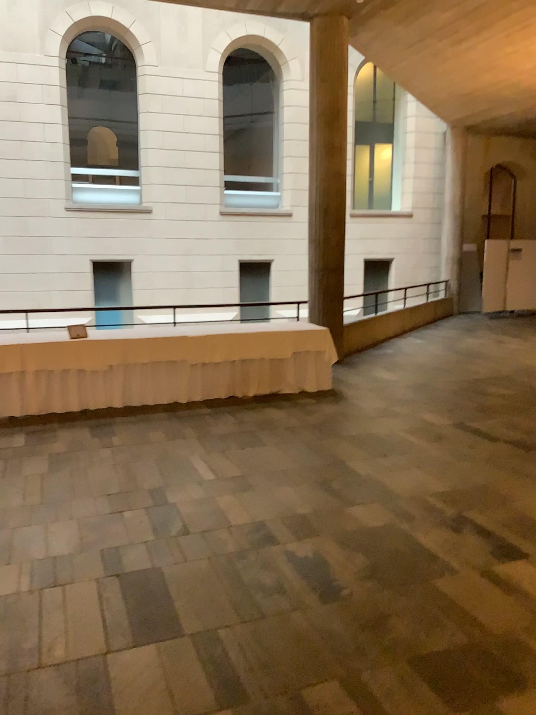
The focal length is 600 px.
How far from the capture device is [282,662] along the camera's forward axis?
7.60 ft

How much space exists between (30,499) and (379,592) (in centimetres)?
232

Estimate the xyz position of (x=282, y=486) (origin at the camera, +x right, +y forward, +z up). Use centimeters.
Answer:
(10, 413, -94)

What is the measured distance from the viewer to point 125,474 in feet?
14.1

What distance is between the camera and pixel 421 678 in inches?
87.8

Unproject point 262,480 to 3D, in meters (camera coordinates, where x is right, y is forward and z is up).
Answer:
(-0.03, 4.23, -0.93)

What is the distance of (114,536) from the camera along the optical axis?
3363 mm

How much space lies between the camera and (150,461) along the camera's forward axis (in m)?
4.63

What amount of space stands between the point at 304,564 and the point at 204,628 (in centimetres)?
71

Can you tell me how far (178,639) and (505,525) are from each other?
2.08 m

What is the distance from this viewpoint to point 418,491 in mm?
4031

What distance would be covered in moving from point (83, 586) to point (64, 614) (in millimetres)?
226

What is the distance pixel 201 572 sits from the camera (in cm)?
298

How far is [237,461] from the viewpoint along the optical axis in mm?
4648

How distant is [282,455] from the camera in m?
4.78

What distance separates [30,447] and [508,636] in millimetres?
3869

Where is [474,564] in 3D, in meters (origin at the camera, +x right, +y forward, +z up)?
(1.07, 3.07, -1.10)
